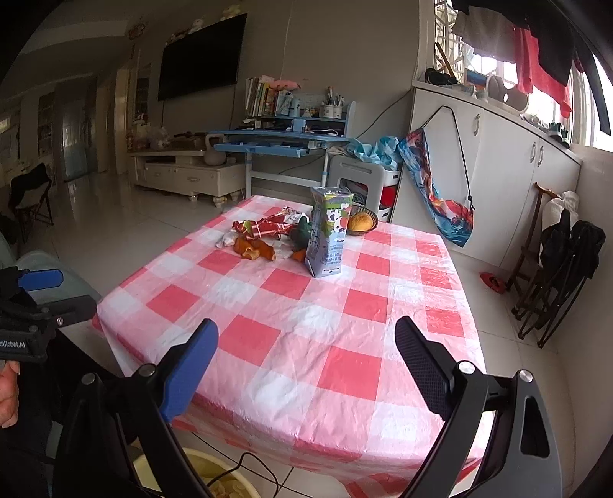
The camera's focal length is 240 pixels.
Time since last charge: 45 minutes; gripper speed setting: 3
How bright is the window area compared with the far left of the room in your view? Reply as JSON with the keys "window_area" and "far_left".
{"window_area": "bright", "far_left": "dim"}

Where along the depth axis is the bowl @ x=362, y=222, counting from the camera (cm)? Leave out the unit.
47.3

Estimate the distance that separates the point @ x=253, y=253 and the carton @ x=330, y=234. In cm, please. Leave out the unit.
13.2

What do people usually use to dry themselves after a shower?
A towel

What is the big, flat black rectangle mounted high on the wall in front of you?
It's a television.

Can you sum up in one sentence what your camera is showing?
A table with a red-and-white checked cloth holds a carton, some fruit and crumpled items, in a home with a wall-mounted TV, a blue desk and white cabinets, with gripper jaws in the foreground.

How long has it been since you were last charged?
45 minutes

